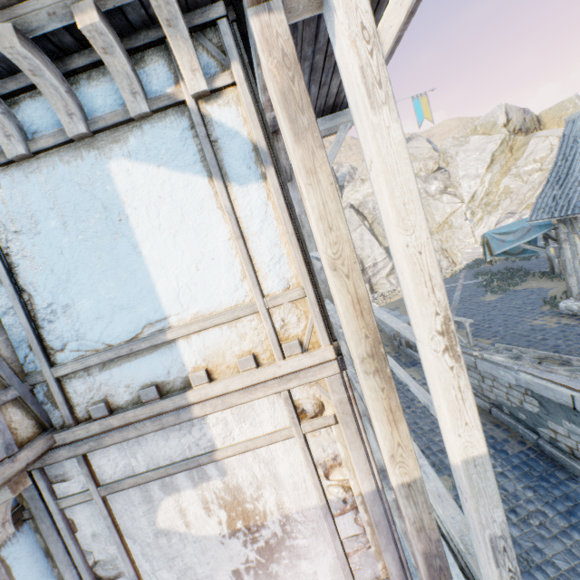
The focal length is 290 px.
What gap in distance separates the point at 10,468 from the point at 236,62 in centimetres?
360

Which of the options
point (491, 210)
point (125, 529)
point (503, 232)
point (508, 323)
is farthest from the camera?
point (491, 210)

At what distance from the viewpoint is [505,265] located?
730 inches

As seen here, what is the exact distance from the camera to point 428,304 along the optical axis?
2363 millimetres

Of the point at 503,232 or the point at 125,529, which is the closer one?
the point at 125,529

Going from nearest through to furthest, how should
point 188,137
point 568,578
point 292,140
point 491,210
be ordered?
point 292,140, point 188,137, point 568,578, point 491,210

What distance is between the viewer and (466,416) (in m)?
2.47

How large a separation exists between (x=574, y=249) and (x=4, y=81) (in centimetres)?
1359

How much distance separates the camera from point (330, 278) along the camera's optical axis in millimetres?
2320

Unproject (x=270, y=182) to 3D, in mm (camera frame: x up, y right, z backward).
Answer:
(881, -160, -2379)

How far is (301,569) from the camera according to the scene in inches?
113

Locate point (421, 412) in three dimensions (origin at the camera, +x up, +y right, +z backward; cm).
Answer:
(-429, 461, -1014)

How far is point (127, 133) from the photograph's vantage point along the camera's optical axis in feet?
7.74

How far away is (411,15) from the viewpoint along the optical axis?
3109 mm

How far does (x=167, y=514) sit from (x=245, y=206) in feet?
9.78

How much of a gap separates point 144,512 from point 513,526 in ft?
26.5

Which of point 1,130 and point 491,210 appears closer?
point 1,130

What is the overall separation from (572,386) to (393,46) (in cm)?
787

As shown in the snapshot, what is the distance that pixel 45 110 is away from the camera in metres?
2.33

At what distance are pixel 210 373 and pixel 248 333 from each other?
1.66 feet

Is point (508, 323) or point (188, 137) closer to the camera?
point (188, 137)

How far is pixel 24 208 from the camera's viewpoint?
2.42 meters

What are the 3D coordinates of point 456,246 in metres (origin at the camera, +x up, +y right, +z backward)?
(4.48, 16.96, -29.58)
